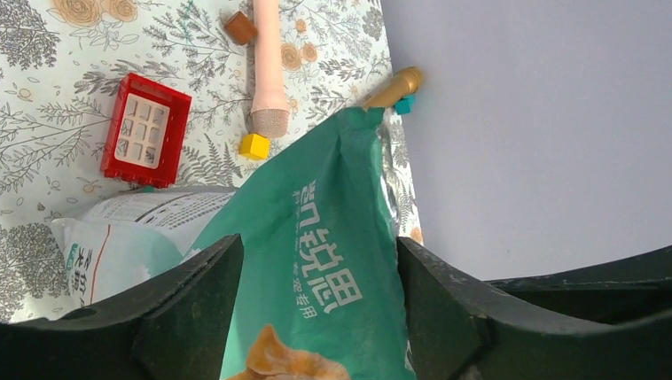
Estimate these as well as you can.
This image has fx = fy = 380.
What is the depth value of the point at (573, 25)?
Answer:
Estimated at 55.6 centimetres.
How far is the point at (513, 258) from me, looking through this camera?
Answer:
Its depth is about 70.3 centimetres.
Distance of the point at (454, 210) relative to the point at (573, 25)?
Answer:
Estimated: 35.7 centimetres.
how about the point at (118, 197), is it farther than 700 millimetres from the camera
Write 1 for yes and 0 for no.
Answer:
0
